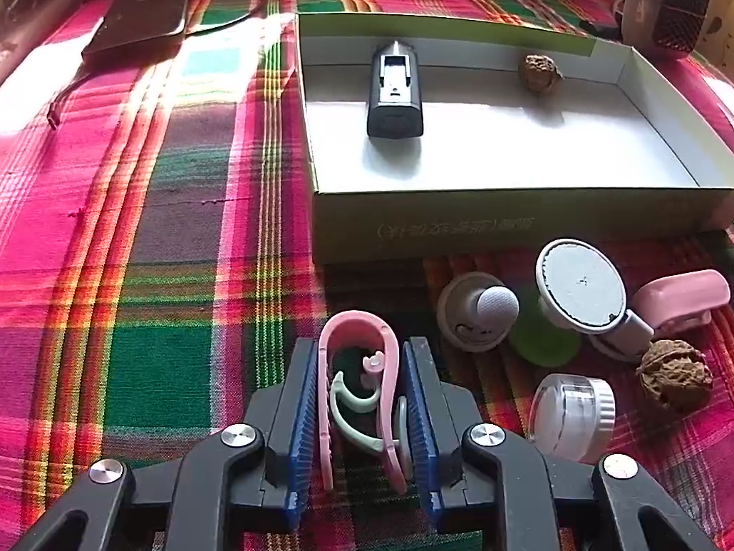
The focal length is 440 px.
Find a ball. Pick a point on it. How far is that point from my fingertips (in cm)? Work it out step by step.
Where the fingertips would meet: pixel (358, 353), depth ≈ 13.1 cm
Ball: pixel (498, 303), depth ≈ 12.0 cm
Ahead = object depth − fingertip depth = 12.0 − 13.1 = -1.1 cm
Right of the fingertips ≈ 4.0 cm
Down from the fingertips ≈ -1.7 cm
Total distance = √(ahead² + right² + down²) = √((-1.1)² + 4.0² + (-1.7)²) = 4.5 cm
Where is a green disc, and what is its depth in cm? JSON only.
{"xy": [545, 343], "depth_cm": 13.9}
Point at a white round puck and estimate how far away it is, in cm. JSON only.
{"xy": [582, 283], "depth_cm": 12.4}
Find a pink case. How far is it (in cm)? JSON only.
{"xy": [684, 301], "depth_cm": 13.6}
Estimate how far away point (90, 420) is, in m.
0.114
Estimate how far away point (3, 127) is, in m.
0.204
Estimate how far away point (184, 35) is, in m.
0.272
